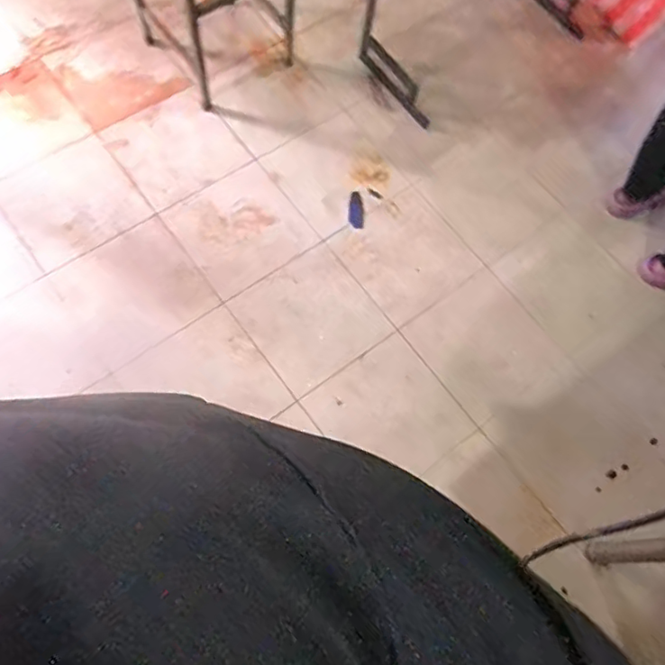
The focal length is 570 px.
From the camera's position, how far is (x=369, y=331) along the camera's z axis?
1376 mm

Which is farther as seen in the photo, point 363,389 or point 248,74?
point 248,74

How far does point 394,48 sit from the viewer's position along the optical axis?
1874 mm

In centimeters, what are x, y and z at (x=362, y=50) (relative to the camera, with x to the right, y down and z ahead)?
(8.3, -77.4, 159.4)

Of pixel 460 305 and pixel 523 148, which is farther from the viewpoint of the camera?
pixel 523 148

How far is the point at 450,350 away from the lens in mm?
1329

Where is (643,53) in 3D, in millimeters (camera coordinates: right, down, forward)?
(964, -863, 1780)

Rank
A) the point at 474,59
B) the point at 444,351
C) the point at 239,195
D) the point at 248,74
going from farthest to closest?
the point at 474,59, the point at 248,74, the point at 239,195, the point at 444,351

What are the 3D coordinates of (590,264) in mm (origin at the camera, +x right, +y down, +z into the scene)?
(662, -174, 1465)

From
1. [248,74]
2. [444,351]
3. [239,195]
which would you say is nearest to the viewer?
[444,351]

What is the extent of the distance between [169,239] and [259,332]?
0.324 meters

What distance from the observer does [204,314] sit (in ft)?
4.462

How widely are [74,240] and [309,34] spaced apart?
91.9 cm

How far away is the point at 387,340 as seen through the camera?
136.4 cm

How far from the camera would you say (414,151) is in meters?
1.564

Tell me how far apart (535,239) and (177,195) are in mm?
926

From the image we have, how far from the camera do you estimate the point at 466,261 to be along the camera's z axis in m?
1.443

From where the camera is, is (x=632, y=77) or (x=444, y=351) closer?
(x=444, y=351)

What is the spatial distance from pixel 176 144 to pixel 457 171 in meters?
0.755

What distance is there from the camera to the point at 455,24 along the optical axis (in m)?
1.937

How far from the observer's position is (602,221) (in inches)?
58.60

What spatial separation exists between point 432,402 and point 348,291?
1.110 ft

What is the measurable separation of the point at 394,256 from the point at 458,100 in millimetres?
551
